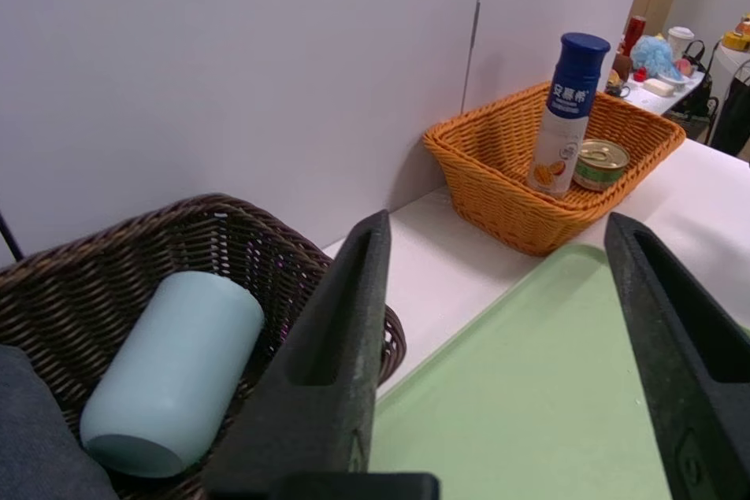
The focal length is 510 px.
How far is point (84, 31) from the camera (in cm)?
25.3
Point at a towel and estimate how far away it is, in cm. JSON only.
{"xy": [8, 441], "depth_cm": 24.0}
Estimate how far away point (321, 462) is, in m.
0.063
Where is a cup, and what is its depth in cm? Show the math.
Location: (174, 370)
Edge pixels: (121, 345), (227, 409)
Size in pixels = sqrt((227 - 121)^2 + (409 - 345)^2) = 124 px
Real size: about 7.0 cm
Distance from the camera = focal length * real size / size in pixels = 510 * 7.0 / 124 = 28.8 cm
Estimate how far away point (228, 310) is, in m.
0.317
